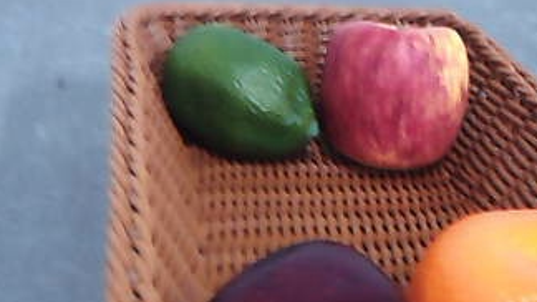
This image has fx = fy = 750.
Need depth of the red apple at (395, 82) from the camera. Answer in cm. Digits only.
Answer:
33.4
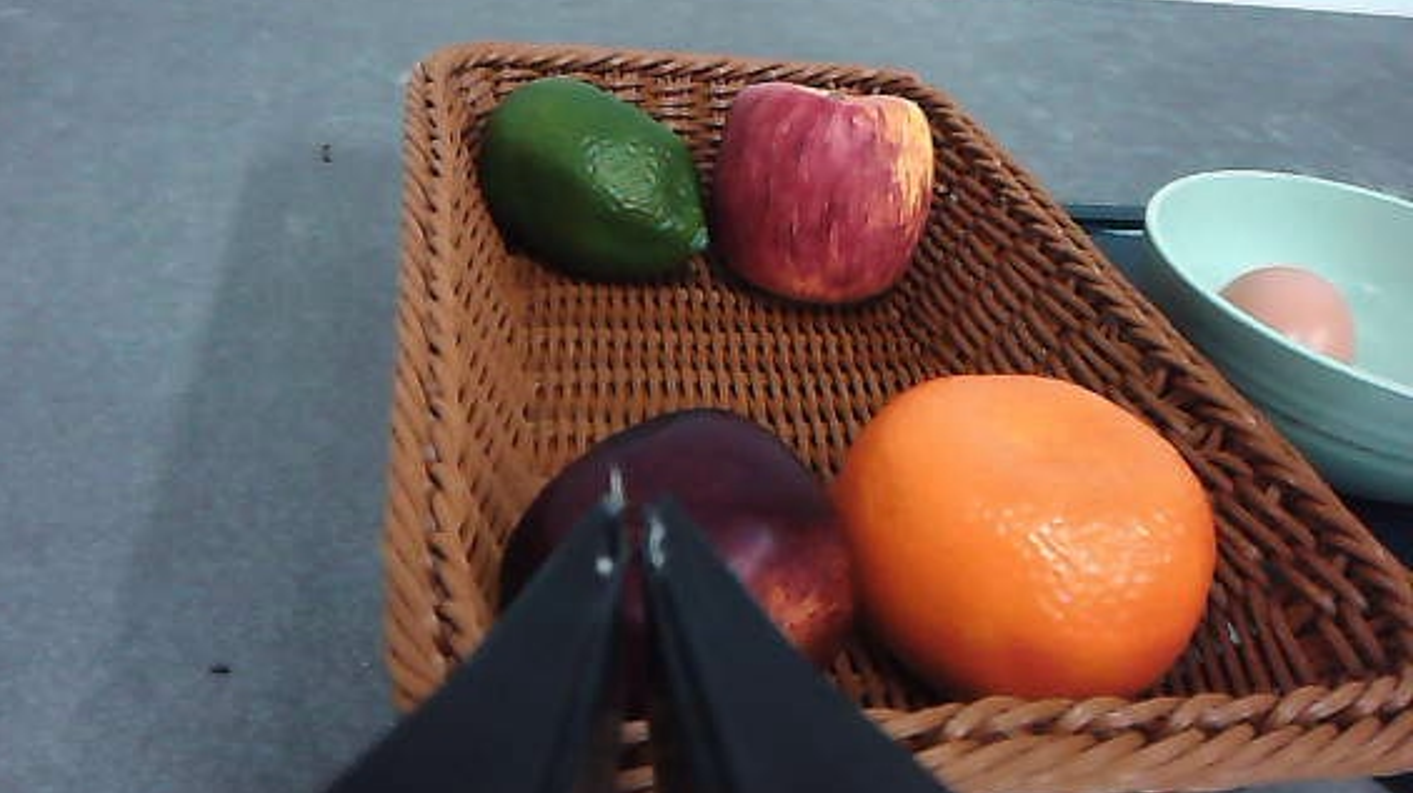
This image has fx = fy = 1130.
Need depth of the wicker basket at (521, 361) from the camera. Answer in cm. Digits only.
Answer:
33.1
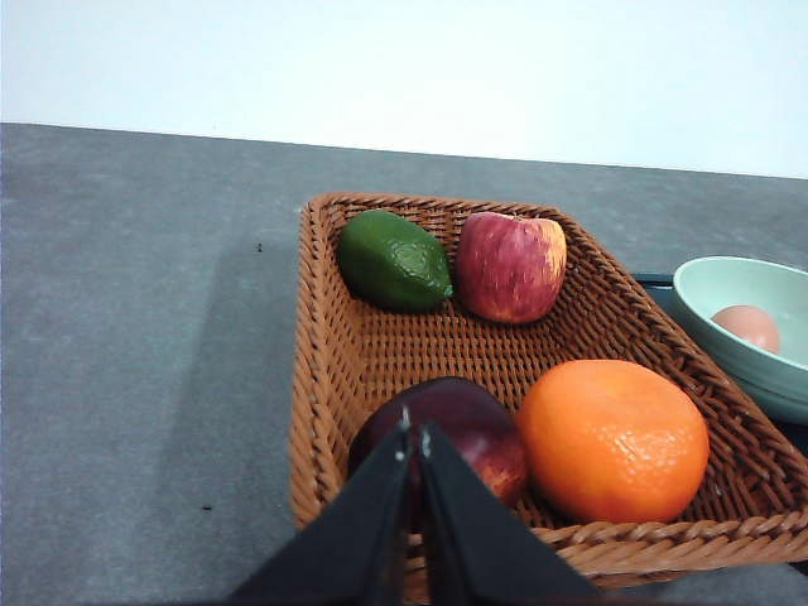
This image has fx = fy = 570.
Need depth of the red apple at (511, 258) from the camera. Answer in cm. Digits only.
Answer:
34.0
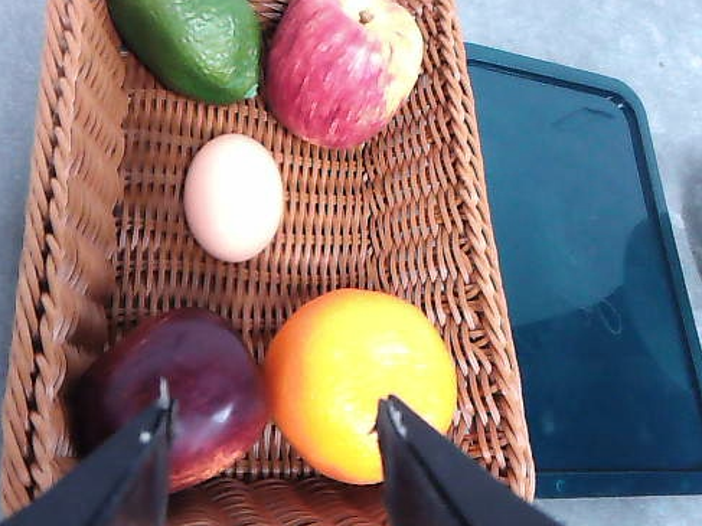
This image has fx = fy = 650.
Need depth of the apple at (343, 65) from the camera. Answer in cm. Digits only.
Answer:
28.5
